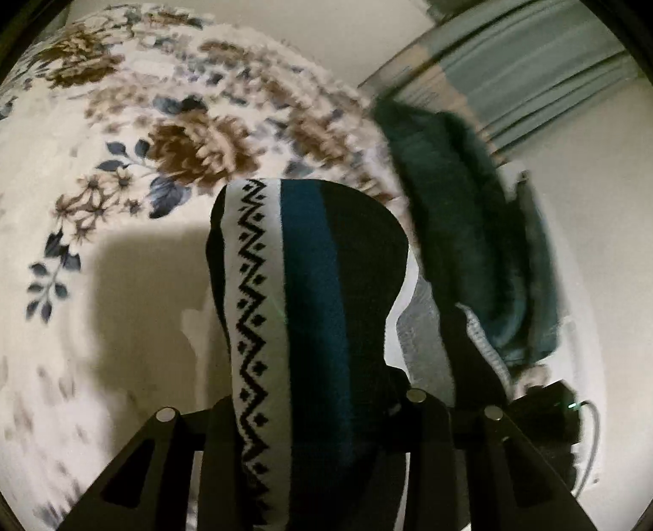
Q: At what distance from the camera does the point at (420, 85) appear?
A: 0.905 meters
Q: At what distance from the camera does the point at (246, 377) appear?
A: 0.071 meters
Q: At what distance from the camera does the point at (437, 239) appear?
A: 0.496 meters
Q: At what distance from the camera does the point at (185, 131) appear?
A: 0.262 meters
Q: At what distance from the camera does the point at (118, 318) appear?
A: 0.153 meters
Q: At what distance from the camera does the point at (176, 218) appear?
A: 0.219 meters
